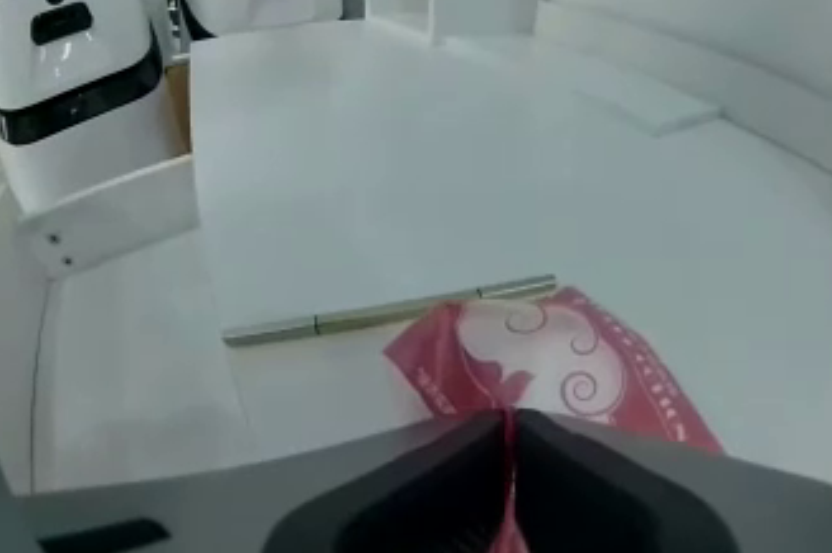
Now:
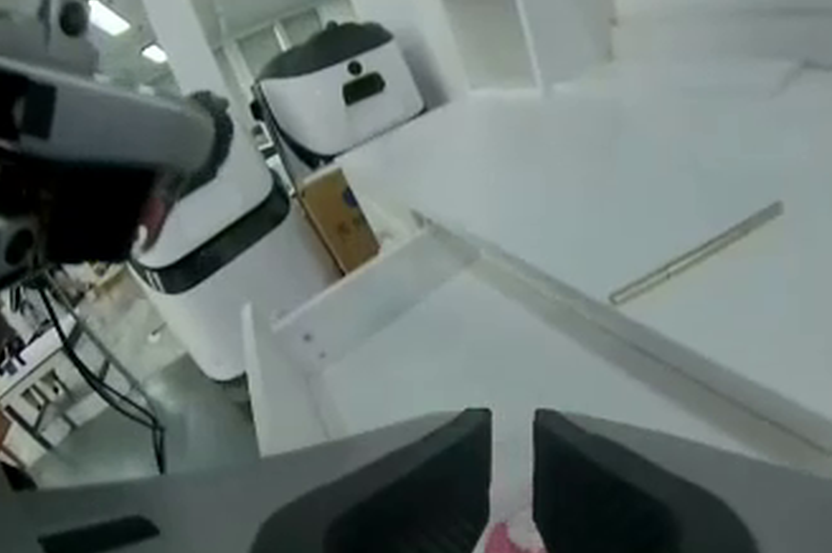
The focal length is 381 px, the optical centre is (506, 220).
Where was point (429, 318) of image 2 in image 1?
[183, 256]
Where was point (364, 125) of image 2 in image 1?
[264, 16]
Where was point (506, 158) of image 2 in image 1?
[321, 98]
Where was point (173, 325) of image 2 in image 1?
[11, 179]
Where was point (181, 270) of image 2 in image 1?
[30, 118]
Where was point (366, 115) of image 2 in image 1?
[272, 6]
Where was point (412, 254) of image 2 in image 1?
[183, 174]
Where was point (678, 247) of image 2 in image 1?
[378, 289]
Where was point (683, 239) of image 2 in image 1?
[394, 280]
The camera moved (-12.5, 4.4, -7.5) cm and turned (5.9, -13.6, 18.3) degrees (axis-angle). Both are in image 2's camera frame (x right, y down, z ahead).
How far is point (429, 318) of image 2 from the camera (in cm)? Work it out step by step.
In image 1: (183, 256)
Lens distortion: too large to triangulate
Depth ≈ 46.7 cm
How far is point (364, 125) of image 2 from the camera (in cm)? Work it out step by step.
In image 1: (264, 16)
Lens distortion: too large to triangulate
Depth ≈ 131.2 cm
